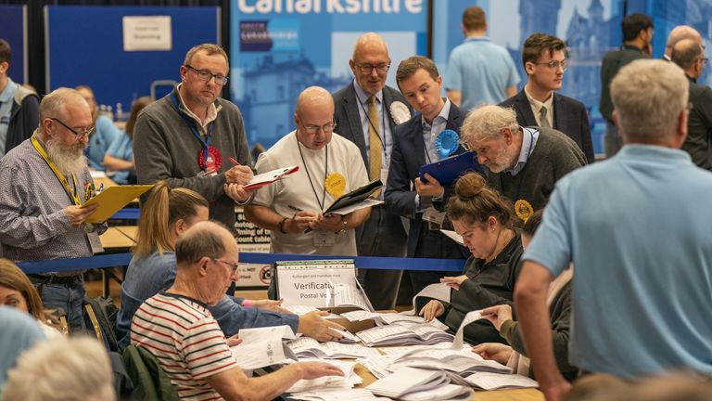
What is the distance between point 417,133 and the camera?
5203mm

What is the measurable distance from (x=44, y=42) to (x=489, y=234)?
7.21 metres

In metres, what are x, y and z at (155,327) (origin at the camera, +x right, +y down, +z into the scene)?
(-0.64, 0.41, 3.20)

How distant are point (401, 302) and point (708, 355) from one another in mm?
3499

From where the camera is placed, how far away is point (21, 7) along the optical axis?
31.8 feet

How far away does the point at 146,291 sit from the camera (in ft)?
12.4

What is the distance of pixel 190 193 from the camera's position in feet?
13.2

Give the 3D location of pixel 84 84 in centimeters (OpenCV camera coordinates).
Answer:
(-271, -116, 996)

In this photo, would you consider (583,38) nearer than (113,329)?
No

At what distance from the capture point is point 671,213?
2.39m

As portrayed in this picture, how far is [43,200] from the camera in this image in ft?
14.4

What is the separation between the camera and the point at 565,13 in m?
10.3

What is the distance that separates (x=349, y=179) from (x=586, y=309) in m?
2.71

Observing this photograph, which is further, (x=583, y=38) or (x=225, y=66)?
(x=583, y=38)

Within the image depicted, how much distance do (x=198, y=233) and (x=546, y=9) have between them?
302 inches

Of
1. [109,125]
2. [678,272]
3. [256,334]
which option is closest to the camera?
[678,272]

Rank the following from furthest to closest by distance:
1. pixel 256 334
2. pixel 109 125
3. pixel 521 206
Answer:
pixel 109 125
pixel 521 206
pixel 256 334

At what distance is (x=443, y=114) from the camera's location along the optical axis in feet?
17.0

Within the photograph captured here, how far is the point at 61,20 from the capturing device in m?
9.84

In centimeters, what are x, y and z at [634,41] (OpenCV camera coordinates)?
(229, -131, 820)

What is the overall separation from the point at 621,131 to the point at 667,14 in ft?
28.1

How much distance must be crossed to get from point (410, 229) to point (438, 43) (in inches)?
207

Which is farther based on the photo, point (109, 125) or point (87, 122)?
point (109, 125)
